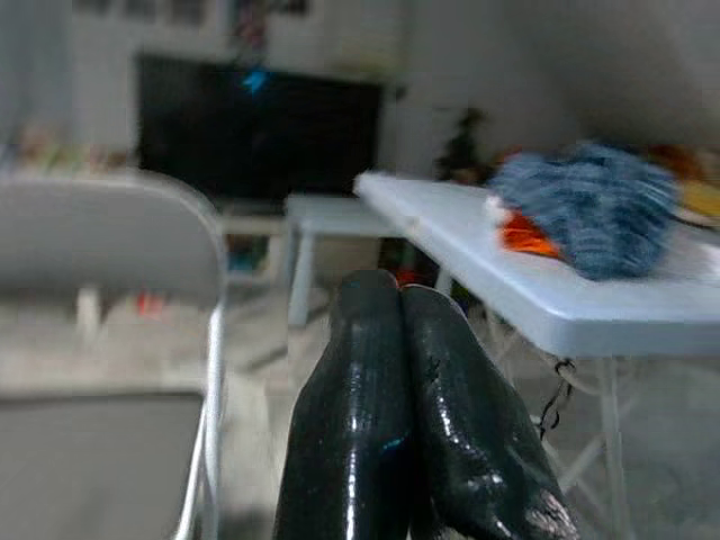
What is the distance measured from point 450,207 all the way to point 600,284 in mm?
381

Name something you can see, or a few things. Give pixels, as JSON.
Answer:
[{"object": "grey folding chair", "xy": [101, 242]}]

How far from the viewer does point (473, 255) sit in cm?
61.1

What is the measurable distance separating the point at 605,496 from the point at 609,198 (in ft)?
2.260

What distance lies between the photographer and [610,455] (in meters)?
0.857

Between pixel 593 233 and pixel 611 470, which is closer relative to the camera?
pixel 593 233

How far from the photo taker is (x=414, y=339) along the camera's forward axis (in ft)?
0.239

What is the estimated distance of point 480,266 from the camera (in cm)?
59.1

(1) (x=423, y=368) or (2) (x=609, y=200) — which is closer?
(1) (x=423, y=368)

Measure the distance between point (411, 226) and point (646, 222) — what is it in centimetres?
36.5

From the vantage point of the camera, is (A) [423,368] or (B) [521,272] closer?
(A) [423,368]

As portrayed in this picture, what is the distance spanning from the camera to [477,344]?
7.2 cm

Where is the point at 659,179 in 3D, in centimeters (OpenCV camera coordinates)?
(38.3, -11.7, 58.3)

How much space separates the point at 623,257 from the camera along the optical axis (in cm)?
58.7

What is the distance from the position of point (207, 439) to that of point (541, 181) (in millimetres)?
612

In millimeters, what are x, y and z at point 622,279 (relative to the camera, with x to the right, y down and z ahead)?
(342, 13, 595)

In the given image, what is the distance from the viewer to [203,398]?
2.533ft

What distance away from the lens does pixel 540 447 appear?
0.061 meters
